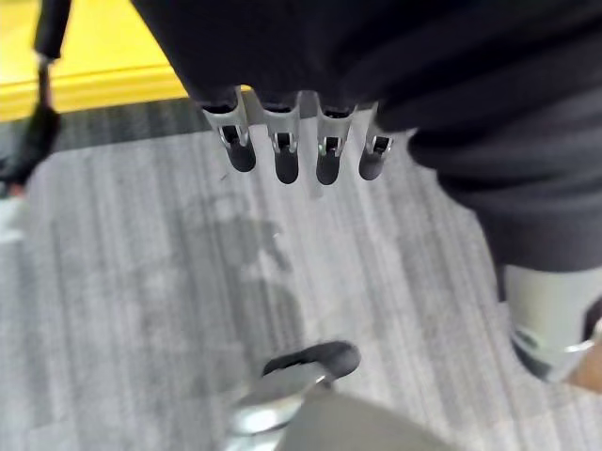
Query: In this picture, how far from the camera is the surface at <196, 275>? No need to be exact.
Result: Close to 0.59 metres.
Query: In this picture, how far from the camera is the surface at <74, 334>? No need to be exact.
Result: Close to 0.54 metres.
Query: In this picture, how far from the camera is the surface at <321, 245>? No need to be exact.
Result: Close to 0.63 metres.
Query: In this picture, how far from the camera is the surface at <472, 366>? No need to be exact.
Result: Close to 0.63 metres.
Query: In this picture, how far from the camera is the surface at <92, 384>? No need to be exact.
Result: Close to 0.53 metres.
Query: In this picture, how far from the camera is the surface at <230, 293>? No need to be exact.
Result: Close to 0.59 metres.
